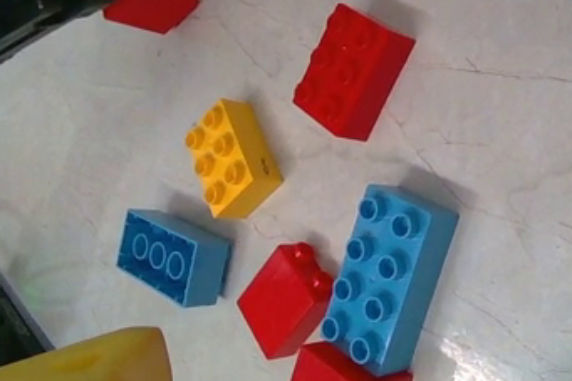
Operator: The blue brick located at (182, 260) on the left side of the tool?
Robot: yes
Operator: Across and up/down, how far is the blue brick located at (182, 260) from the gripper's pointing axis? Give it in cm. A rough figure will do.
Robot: left 9 cm / down 14 cm
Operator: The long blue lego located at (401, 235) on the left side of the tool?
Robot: no
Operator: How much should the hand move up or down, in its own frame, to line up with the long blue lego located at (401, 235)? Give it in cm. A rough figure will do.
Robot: down 7 cm
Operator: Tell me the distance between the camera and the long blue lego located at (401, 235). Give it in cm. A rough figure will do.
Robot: approx. 23 cm
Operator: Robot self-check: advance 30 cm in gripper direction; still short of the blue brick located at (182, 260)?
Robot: no
